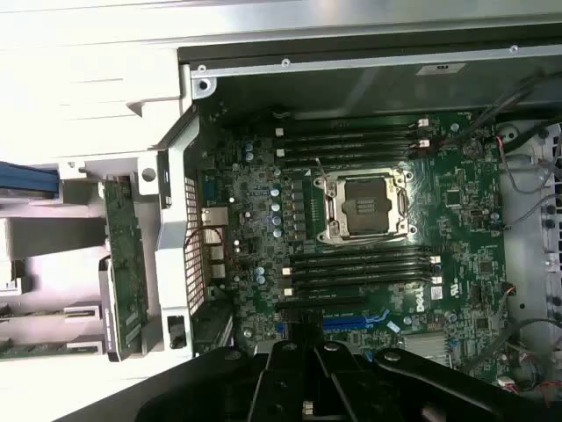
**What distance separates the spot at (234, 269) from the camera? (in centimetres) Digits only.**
35.1

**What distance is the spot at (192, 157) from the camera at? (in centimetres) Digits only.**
26.4

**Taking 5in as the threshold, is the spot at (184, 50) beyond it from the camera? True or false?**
true

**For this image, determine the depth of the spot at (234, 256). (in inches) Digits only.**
13.8

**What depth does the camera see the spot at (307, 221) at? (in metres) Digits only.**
0.353

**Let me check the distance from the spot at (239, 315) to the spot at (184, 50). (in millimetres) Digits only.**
251

